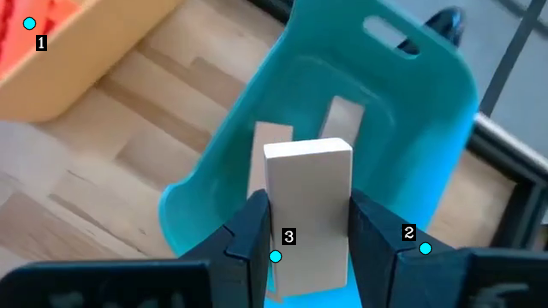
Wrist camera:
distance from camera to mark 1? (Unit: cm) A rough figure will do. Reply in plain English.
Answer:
20 centimeters, roughly.
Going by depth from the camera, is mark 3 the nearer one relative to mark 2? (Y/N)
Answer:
N
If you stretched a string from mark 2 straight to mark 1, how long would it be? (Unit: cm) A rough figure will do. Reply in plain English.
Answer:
Just about 28 centimeters.
